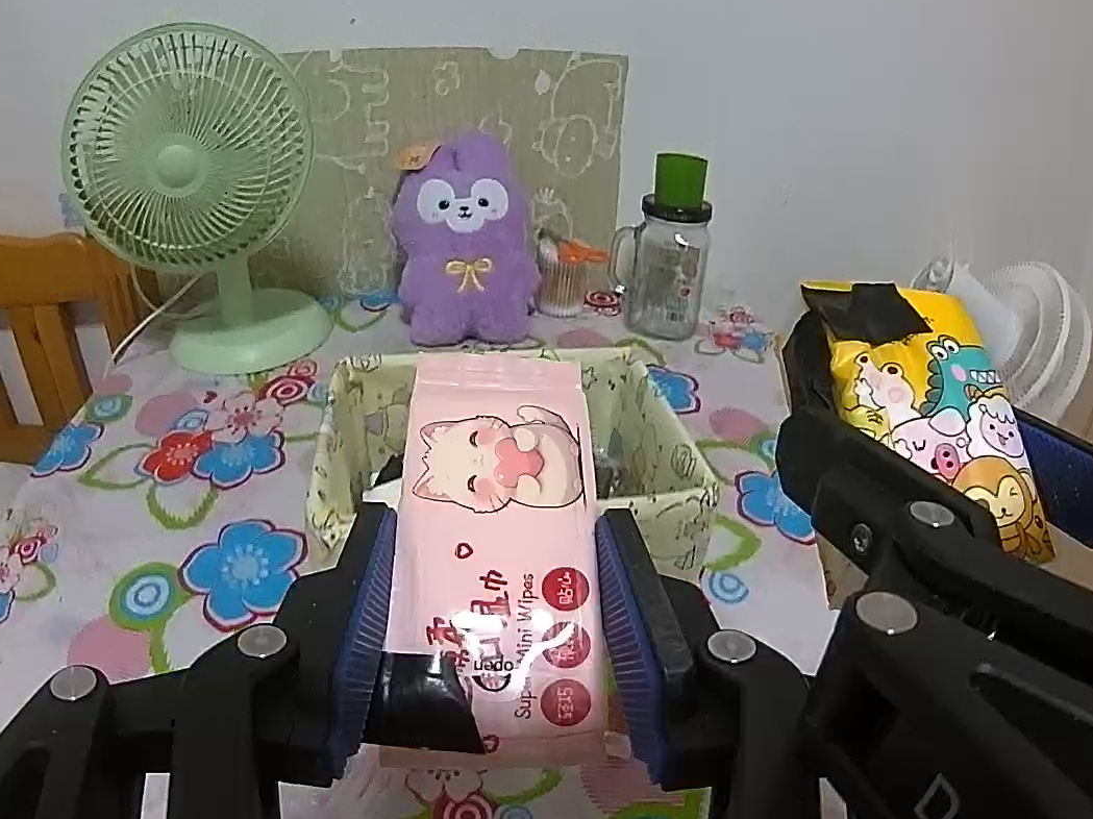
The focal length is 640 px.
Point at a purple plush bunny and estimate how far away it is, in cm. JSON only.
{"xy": [457, 213], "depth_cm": 61.8}
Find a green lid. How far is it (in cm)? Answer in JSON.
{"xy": [682, 175], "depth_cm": 58.1}
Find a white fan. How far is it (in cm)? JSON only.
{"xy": [1031, 317], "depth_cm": 61.6}
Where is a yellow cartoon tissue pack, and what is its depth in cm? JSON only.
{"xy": [926, 392], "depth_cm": 11.1}
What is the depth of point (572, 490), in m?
0.124
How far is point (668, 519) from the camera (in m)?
0.288
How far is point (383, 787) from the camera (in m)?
0.243
